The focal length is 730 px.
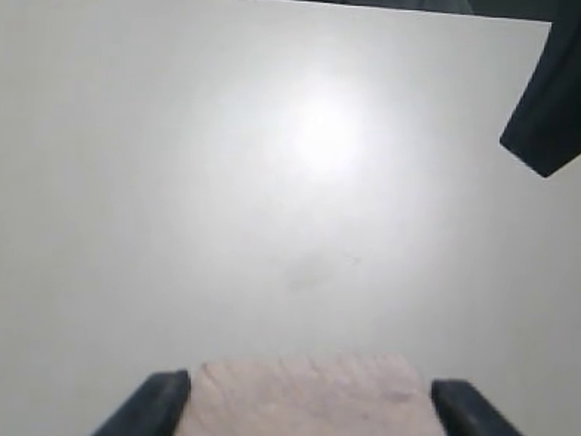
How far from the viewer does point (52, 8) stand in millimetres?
774

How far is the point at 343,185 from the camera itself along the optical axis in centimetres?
56.1

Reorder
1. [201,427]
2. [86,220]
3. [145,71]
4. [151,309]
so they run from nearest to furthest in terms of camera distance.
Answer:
[201,427], [151,309], [86,220], [145,71]

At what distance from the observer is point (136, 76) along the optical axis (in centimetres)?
67.5

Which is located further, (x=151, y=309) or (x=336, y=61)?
(x=336, y=61)

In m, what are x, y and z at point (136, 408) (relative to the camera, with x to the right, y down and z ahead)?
(-0.022, 0.027, 0.103)

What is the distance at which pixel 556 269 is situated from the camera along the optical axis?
498 mm

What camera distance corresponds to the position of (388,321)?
45.0cm

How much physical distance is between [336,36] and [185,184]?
0.987ft

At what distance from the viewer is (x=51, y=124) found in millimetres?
601

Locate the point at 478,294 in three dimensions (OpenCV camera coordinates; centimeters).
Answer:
(12.3, 5.0, 47.4)

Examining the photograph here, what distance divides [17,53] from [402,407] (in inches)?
26.42

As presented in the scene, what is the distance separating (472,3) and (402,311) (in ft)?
6.292

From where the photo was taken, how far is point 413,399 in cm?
10.6

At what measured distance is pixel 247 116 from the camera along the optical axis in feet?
2.074

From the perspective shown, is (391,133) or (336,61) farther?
(336,61)

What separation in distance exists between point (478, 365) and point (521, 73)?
1.310ft

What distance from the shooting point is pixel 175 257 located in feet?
1.589

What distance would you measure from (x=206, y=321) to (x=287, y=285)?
0.060 m

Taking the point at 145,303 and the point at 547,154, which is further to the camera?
the point at 145,303

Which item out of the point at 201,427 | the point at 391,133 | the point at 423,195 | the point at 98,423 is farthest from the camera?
the point at 391,133

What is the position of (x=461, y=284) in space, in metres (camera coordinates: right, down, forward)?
(0.114, 0.044, 0.482)

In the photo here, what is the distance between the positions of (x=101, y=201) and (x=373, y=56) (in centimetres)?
33.9
